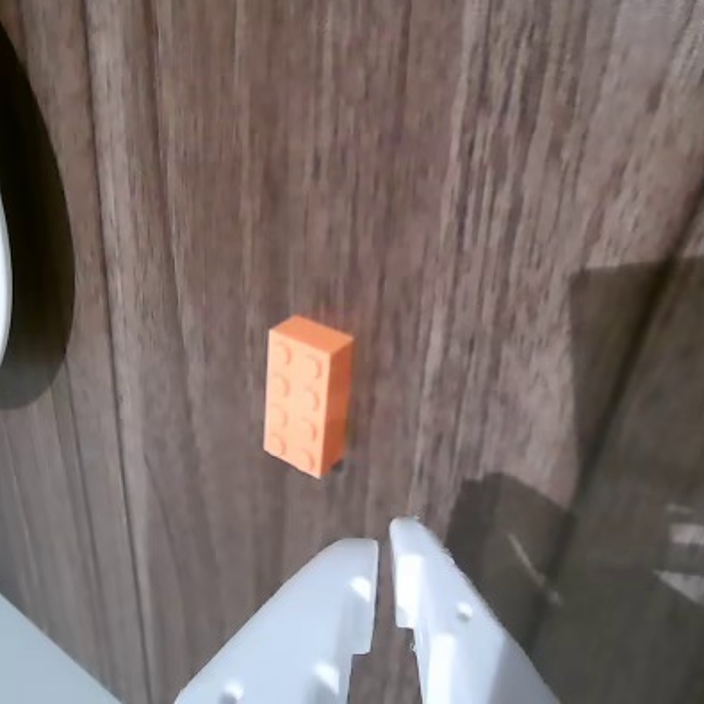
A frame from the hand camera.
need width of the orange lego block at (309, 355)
1.9 centimeters

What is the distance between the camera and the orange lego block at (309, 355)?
13.2 centimeters

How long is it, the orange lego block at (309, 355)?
3.4 centimeters

